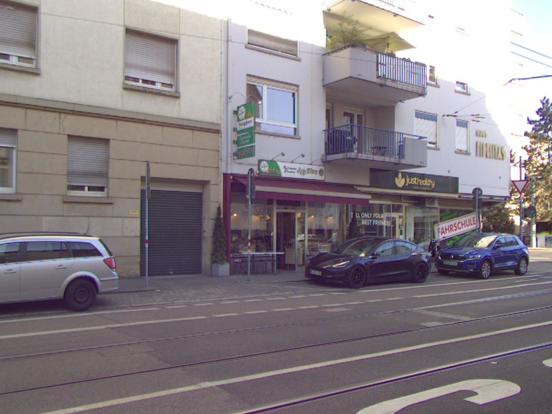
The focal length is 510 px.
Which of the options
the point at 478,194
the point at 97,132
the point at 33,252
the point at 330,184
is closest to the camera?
the point at 33,252

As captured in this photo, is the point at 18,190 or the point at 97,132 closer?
the point at 18,190

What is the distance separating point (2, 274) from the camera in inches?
359

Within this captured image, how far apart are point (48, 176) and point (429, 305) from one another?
10043 mm

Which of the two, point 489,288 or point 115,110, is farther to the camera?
point 115,110

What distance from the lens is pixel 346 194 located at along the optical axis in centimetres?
1900

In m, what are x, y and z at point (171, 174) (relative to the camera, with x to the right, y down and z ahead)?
(-3.27, -0.98, 15.55)

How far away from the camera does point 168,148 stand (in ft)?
50.9

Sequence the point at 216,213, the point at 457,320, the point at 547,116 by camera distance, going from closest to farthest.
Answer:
the point at 457,320
the point at 216,213
the point at 547,116

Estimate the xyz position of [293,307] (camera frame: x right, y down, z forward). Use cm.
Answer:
(32, 183, 953)

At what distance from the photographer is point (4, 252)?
34.1 feet

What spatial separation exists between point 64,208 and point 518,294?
11535 millimetres

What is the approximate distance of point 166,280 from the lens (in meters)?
13.8

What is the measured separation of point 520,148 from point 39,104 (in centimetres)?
7155

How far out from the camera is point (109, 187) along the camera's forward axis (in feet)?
47.0

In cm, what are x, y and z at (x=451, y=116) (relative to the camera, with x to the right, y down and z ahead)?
(818, -407, 2445)

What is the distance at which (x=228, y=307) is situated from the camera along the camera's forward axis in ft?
32.3

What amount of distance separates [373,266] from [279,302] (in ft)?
17.7

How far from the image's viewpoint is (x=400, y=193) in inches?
941

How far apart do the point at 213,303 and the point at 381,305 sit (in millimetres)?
3392

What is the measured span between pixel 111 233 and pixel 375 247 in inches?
347

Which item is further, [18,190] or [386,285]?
[386,285]

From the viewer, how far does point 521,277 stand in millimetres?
16566
